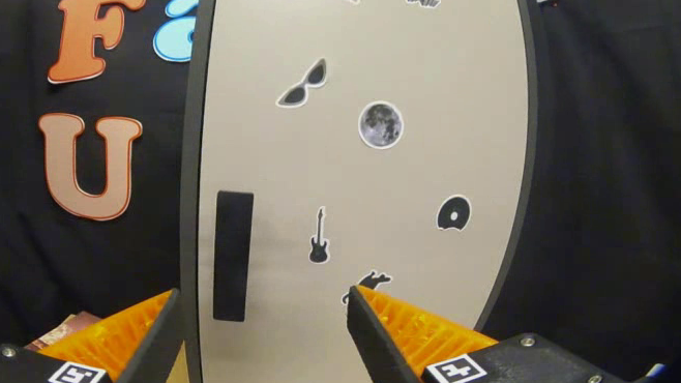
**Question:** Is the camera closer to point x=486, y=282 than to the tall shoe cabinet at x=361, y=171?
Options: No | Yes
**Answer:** No

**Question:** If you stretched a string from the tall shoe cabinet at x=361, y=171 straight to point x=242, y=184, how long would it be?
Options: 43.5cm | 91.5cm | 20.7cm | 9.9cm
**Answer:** 9.9cm

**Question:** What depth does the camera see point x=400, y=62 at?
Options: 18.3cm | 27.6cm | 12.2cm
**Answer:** 27.6cm

